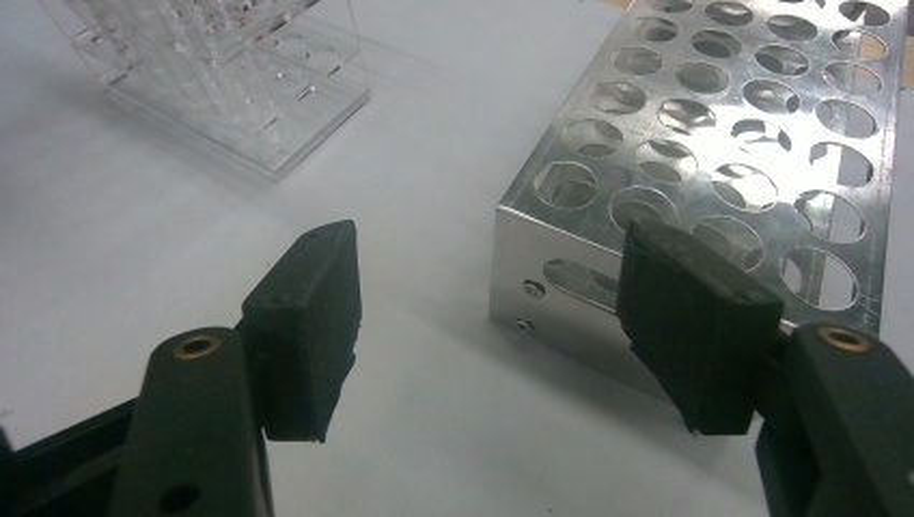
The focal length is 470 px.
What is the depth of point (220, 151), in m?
0.261
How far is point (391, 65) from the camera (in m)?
0.298
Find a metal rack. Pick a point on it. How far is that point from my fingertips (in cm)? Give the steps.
Where the fingertips would meet: at (493, 285), depth ≈ 11.2 cm
Metal rack: at (736, 162), depth ≈ 14.5 cm
Ahead = object depth - fingertip depth = 14.5 - 11.2 = 3.3 cm
Right of the fingertips ≈ 7.8 cm
Down from the fingertips ≈ -3.6 cm
Straight-line distance = √(ahead² + right² + down²) = √(3.3² + 7.8² + (-3.6)²) = 9.2 cm
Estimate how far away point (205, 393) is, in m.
0.060
